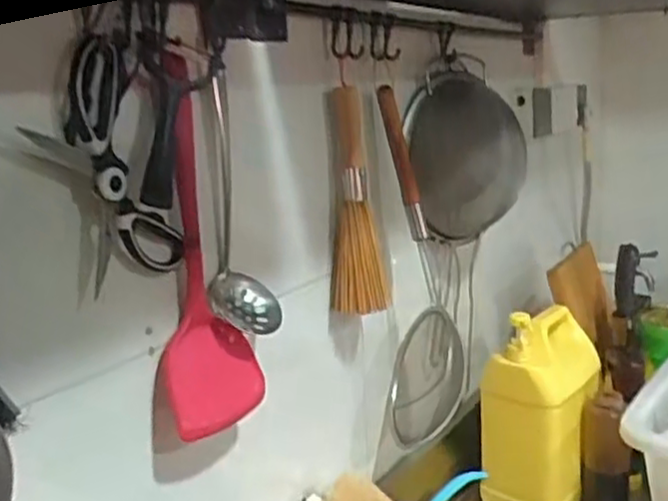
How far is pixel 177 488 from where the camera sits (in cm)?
63.3

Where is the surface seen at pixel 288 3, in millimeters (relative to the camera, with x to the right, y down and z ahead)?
(-46, -248, 715)

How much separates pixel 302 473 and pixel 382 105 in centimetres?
43.4

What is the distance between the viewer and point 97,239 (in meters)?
0.539

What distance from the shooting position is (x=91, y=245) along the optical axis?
541mm

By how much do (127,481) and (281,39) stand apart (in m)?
0.434

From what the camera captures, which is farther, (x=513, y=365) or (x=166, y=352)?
(x=513, y=365)

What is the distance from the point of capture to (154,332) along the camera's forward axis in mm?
598

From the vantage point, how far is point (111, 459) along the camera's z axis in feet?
1.929

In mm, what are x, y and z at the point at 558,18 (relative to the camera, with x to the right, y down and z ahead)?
(362, -375, 1128)

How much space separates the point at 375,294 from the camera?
0.848 m

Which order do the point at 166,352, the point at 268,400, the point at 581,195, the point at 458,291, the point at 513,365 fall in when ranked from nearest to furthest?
the point at 166,352
the point at 268,400
the point at 513,365
the point at 458,291
the point at 581,195

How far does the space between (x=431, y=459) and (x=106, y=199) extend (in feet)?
2.468

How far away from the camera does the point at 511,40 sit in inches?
46.12

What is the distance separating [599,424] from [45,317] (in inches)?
30.02

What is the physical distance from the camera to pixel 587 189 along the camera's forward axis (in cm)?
154.9

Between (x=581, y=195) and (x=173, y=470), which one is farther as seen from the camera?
(x=581, y=195)

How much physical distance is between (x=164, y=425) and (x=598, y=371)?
0.672 metres

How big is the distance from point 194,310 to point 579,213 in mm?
1178

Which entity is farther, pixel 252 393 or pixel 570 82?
pixel 570 82

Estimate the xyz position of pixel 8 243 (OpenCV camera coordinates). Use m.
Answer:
(-0.229, -0.005, 0.512)

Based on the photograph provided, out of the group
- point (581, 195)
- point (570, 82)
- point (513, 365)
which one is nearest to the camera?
point (513, 365)

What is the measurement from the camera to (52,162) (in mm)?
500
